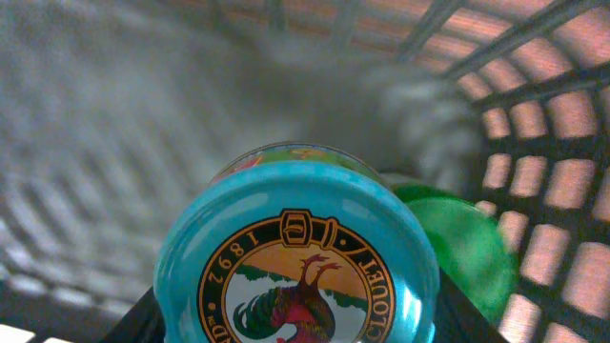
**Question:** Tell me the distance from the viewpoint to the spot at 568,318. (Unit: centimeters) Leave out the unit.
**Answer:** 11.8

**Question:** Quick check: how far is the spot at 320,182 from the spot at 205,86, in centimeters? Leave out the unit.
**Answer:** 16.1

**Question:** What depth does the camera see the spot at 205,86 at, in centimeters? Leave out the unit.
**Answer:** 20.5

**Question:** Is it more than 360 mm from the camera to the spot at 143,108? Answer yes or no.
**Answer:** no

